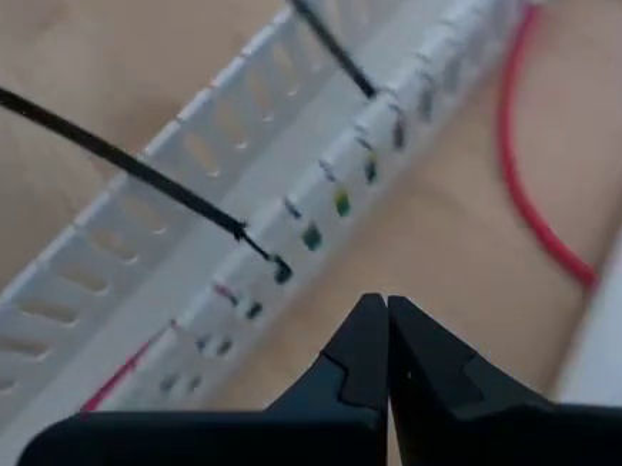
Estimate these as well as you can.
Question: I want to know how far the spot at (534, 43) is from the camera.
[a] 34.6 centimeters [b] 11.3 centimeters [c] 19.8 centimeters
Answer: [c]

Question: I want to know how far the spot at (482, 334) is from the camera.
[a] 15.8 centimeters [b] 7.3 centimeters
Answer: [a]

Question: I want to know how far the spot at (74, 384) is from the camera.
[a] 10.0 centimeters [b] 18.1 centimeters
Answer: [b]

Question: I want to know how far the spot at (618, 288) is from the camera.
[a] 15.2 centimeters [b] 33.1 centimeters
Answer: [a]

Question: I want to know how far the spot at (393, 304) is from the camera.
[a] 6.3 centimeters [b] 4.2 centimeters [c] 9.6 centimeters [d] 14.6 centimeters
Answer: [c]

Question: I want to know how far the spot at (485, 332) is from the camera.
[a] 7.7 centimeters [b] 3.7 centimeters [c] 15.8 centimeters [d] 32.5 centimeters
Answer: [c]

